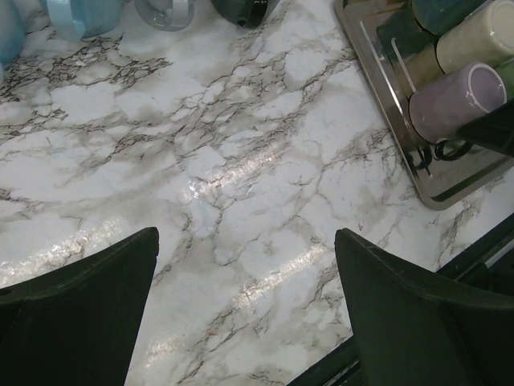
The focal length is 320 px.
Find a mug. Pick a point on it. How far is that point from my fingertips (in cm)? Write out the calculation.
Where the fingertips would meet: at (245, 236), depth ≈ 14.9 cm
Mug: at (453, 100), depth ≈ 40.6 cm
Ahead = object depth − fingertip depth = 40.6 − 14.9 = 25.7 cm
Right of the fingertips ≈ 26.0 cm
Down from the fingertips ≈ -14.4 cm
Straight-line distance = √(ahead² + right² + down²) = √(25.7² + 26.0² + (-14.4)²) = 39.3 cm
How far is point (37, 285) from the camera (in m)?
0.08
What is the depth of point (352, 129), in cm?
42.5
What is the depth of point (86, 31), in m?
0.31
